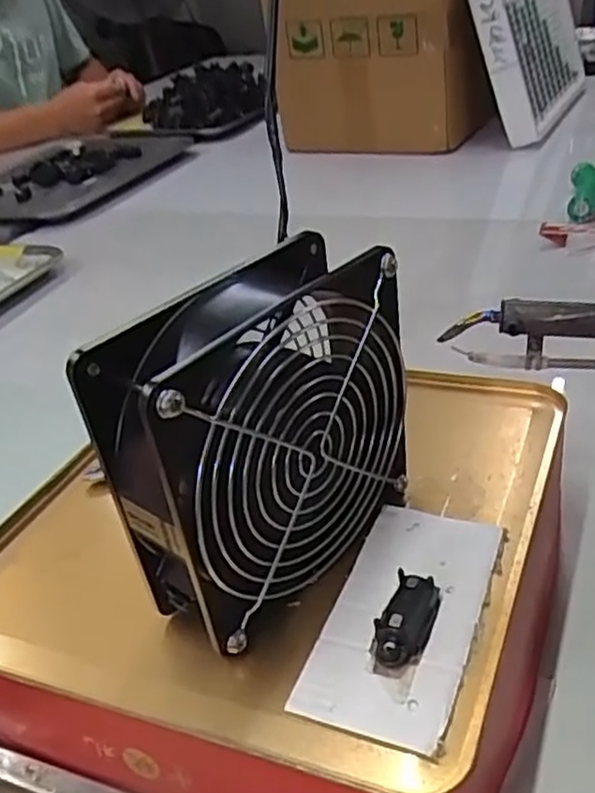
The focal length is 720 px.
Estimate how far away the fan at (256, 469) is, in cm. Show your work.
Opposite edges: (86, 430), (398, 268)
True span ≈ 13.2 cm
Span in the image = √((398 − 86)² + (430 − 268)²) = 352 px
Depth = focal length × true span / span in the image = 720 × 13.2 / 352 = 27.0 cm
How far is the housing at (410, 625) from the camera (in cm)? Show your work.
Opposite edges: (420, 576), (387, 670)
True span ≈ 3.6 cm
Span in the image = √((420 − 387)² + (670 − 576)²) = 100 px
Depth = focal length × true span / span in the image = 720 × 3.6 / 100 = 25.9 cm
